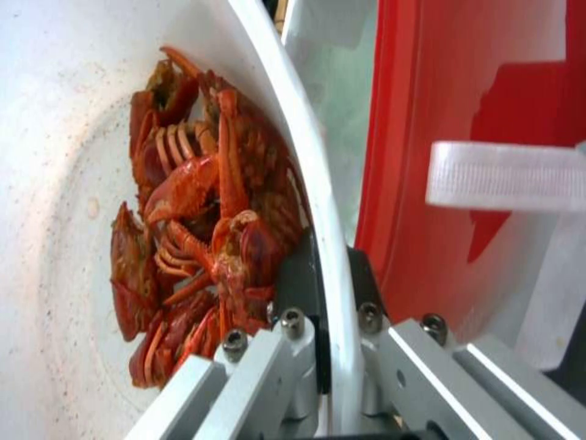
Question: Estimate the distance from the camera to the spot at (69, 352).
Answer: From the viewpoint of this photo, the spot at (69, 352) is 19.7 cm away.

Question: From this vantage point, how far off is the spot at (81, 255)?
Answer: From where the picture was taken, the spot at (81, 255) is about 19.9 cm away.

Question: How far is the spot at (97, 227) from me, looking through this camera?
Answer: The estimated depth of the spot at (97, 227) from the camera is 19.7 cm.

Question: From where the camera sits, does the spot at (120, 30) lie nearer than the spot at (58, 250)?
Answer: yep

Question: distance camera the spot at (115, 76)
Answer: The picture puts the spot at (115, 76) at a depth of 18.4 cm.

